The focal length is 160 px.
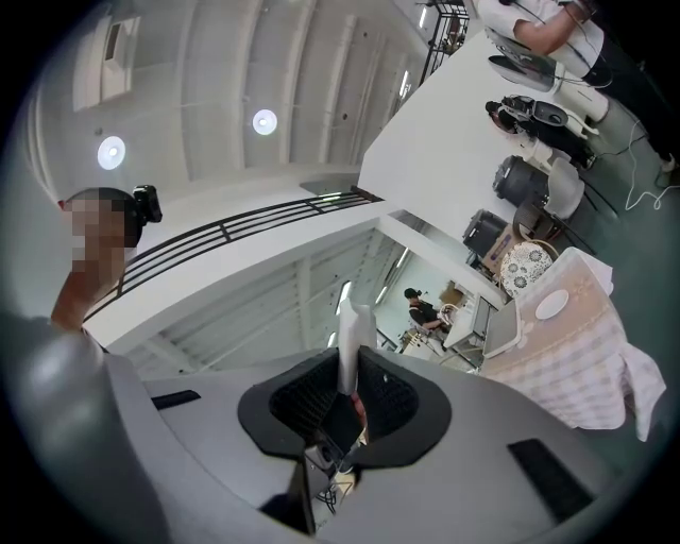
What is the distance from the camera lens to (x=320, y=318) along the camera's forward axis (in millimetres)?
3644

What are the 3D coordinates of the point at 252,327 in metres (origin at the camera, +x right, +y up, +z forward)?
(-1.326, -0.819, 2.063)

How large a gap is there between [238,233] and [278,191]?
1.854 meters

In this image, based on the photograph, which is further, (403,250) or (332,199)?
(403,250)

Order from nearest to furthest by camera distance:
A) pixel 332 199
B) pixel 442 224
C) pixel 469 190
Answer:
pixel 469 190, pixel 442 224, pixel 332 199

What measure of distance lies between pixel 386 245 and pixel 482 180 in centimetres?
266.2

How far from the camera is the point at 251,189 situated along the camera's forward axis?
2.878 meters

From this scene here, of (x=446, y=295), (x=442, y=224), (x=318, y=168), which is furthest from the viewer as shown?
(x=446, y=295)

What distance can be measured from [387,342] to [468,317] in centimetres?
608.0

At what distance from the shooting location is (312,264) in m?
2.331

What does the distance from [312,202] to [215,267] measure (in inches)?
79.85

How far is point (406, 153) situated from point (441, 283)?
4.608 meters

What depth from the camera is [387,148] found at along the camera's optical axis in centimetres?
259.7

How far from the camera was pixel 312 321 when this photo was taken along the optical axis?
11.362 ft

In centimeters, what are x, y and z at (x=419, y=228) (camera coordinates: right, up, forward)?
(248.3, 139.9, 501.2)

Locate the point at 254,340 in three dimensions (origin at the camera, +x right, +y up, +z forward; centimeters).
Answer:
(-147.5, -114.1, 231.8)

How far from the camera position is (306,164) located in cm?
447.5

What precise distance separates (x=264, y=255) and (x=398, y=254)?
4.554m

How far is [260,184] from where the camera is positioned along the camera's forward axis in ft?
9.674

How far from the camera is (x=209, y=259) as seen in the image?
1191 millimetres

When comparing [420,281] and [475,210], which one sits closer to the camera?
[475,210]

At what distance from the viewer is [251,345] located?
91.59 inches
